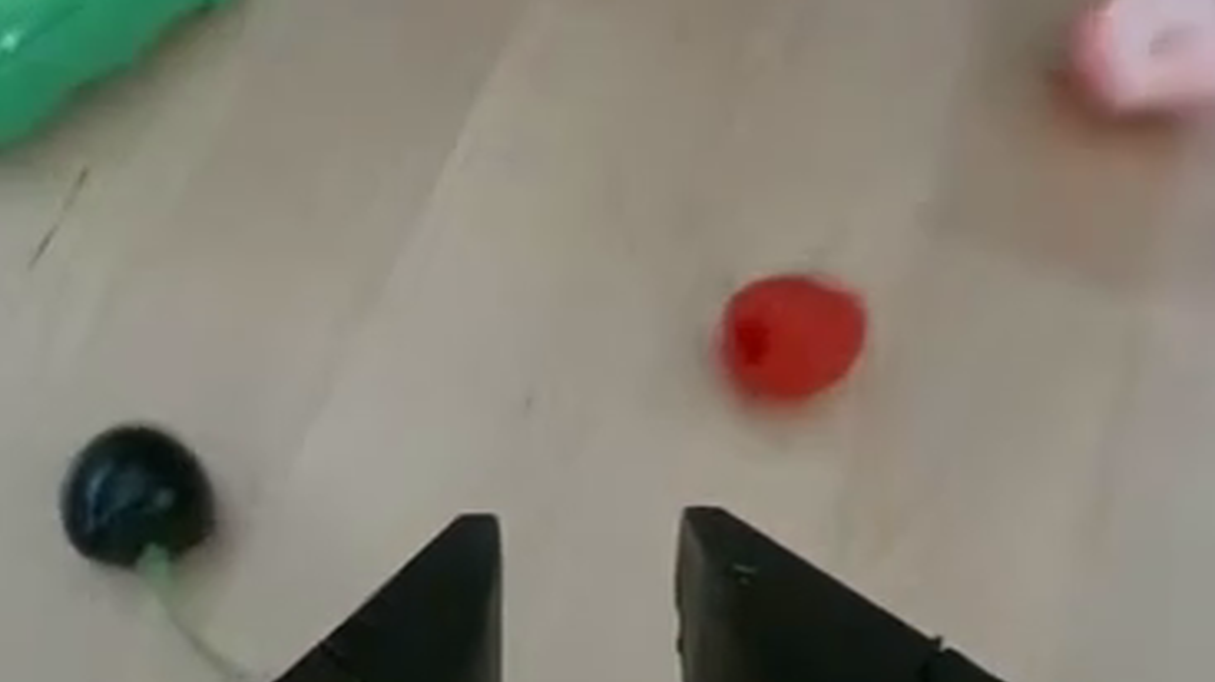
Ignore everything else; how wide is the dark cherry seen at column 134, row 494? I'd put it at 0.02 metres.
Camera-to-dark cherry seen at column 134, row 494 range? Depth: 0.17 metres.
